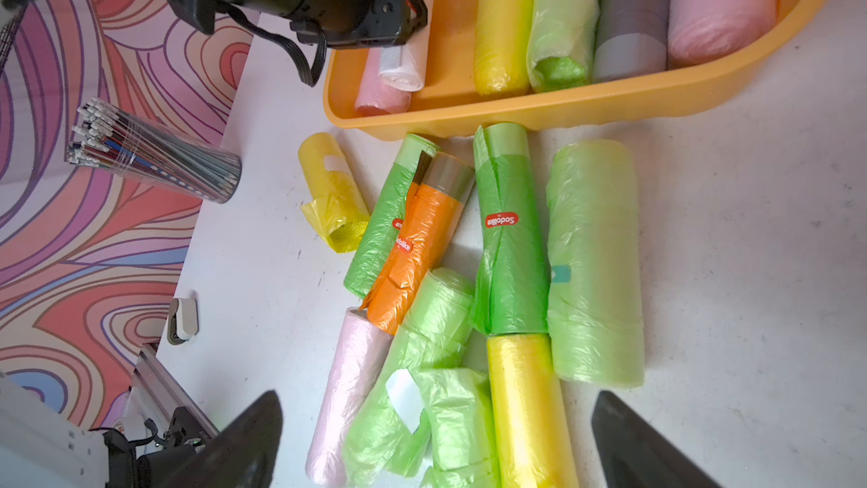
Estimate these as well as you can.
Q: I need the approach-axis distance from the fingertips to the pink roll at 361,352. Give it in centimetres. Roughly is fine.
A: 14 cm.
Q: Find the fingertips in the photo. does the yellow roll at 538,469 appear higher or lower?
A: Lower.
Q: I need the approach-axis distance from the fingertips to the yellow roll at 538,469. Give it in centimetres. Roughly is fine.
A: 5 cm.
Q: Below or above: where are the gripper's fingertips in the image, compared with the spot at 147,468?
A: Above.
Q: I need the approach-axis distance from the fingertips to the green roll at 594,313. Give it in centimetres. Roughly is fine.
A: 9 cm.
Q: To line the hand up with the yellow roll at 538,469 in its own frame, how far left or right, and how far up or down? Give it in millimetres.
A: 60 mm to the right, 120 mm down.
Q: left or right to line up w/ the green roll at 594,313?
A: Right.
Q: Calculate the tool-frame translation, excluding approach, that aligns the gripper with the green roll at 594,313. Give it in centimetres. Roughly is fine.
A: 9 cm to the right, 4 cm down.
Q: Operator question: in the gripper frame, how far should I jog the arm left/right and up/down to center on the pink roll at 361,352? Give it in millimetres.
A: 64 mm to the left, 130 mm down.
